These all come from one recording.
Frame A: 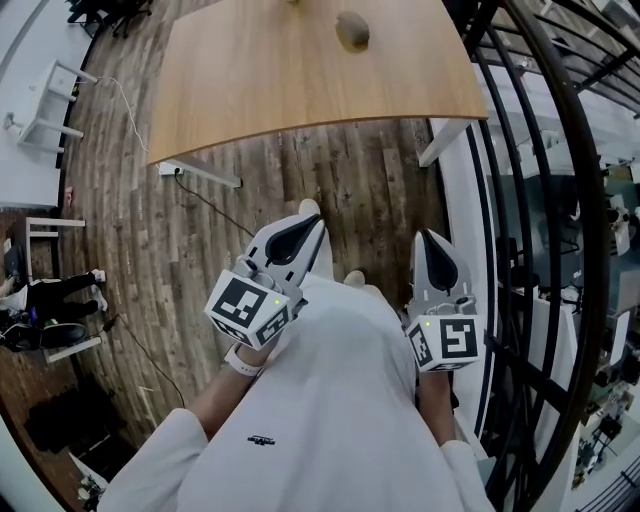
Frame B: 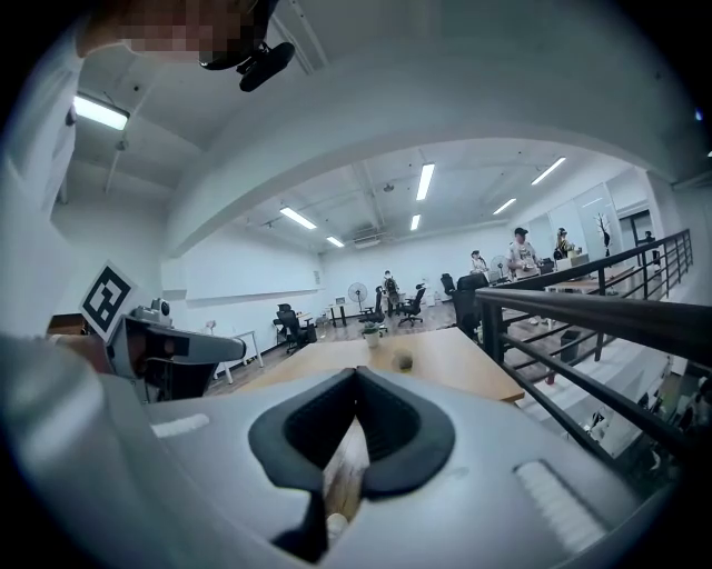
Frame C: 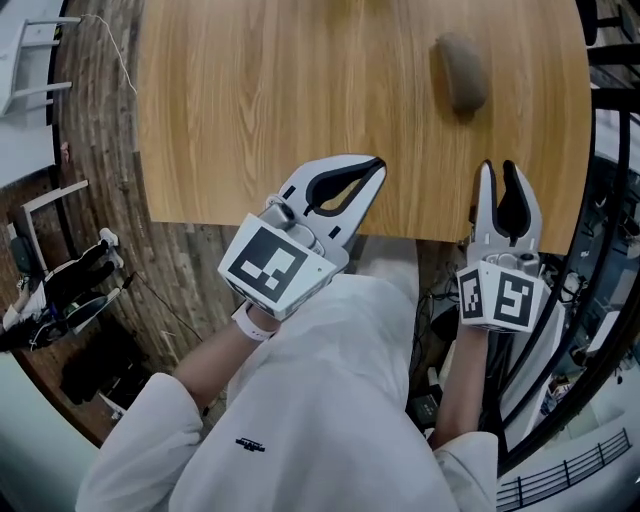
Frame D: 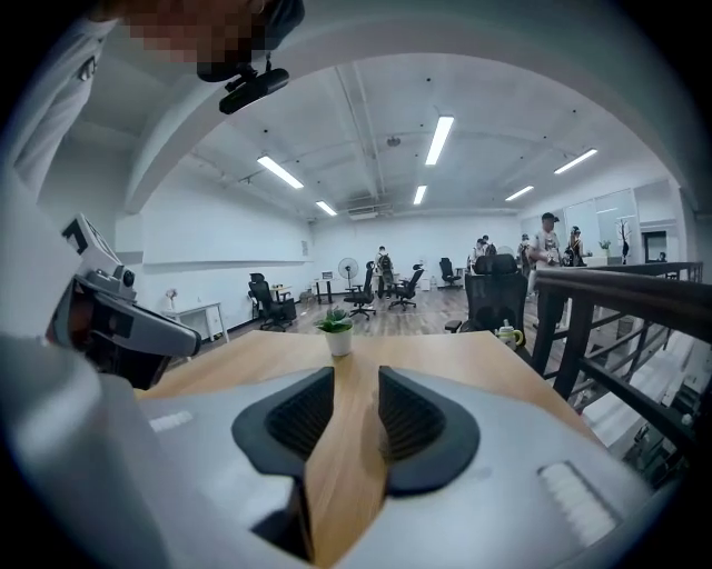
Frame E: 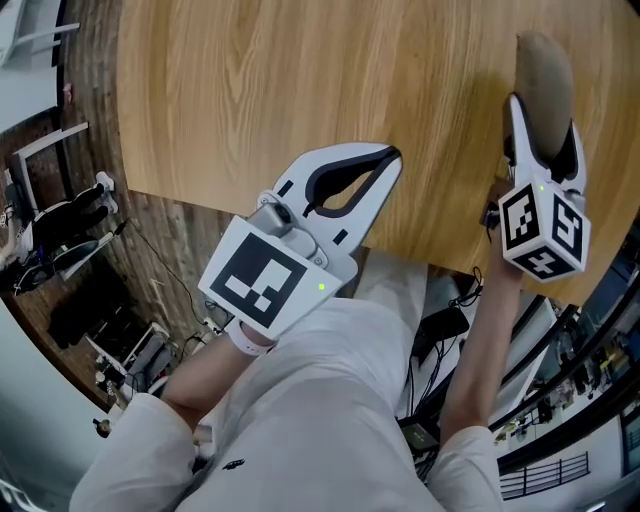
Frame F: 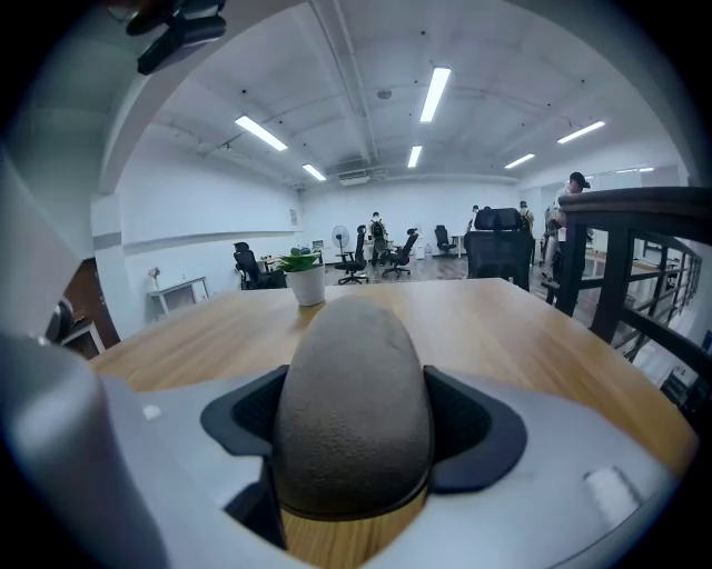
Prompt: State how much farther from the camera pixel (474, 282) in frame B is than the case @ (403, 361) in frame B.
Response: approx. 0.92 m

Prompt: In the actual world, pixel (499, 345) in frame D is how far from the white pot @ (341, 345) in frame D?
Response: approx. 0.56 m

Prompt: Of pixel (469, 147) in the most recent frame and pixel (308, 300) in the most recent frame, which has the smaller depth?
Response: pixel (308, 300) in the most recent frame

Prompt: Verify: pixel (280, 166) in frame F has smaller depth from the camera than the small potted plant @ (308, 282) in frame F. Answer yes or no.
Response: no

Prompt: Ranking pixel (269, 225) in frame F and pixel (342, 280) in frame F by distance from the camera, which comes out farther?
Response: pixel (269, 225) in frame F

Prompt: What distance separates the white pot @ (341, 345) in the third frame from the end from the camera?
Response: approx. 0.54 m

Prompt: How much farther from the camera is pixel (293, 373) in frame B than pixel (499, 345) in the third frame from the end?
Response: 0.38 m

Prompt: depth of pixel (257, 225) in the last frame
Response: approx. 3.70 m

